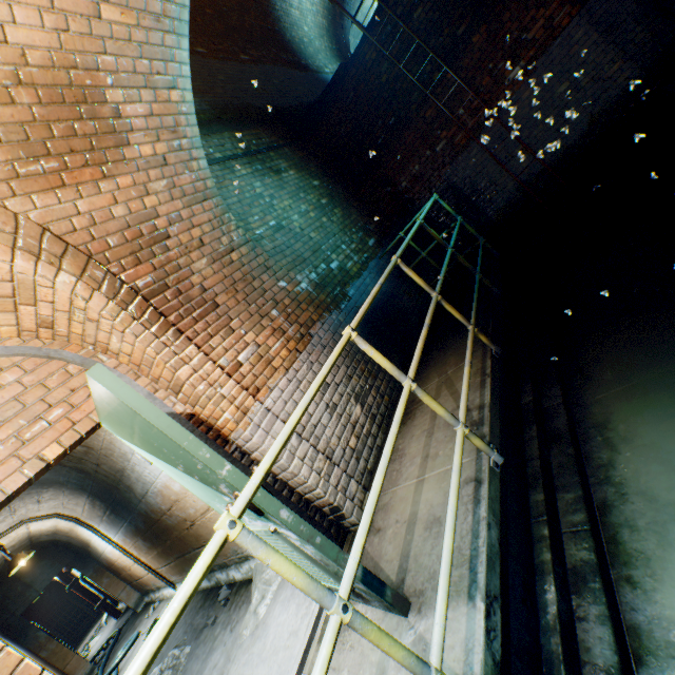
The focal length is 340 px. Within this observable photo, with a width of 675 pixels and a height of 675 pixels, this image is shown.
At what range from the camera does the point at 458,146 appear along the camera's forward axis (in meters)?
6.43

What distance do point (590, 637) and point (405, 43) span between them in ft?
25.9

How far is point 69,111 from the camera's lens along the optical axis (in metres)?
2.25

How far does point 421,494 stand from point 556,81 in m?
6.76

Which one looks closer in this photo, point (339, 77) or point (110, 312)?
point (110, 312)

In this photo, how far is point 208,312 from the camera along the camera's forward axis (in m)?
3.18

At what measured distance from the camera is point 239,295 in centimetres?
354

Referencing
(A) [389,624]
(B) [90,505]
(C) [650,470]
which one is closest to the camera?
(A) [389,624]

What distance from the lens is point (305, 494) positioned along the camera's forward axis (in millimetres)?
2863

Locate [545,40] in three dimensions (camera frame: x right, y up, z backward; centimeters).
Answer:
(325, 464, -527)

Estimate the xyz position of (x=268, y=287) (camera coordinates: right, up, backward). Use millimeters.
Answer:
(-796, 577, -3889)

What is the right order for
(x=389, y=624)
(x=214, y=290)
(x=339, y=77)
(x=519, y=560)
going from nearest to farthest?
(x=389, y=624) < (x=519, y=560) < (x=214, y=290) < (x=339, y=77)

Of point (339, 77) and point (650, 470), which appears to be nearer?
point (650, 470)

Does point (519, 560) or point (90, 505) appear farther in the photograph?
point (90, 505)

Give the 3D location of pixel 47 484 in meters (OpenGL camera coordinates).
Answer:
(-4.05, -2.06, -4.72)

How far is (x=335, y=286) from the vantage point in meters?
4.80

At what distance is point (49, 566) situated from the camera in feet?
26.3

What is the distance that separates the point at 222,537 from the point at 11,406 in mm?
2065

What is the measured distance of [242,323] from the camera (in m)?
3.40

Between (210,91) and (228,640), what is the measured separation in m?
7.97

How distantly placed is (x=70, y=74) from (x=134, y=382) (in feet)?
6.95

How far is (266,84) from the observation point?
772cm

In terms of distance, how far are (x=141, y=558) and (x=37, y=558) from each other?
409 cm
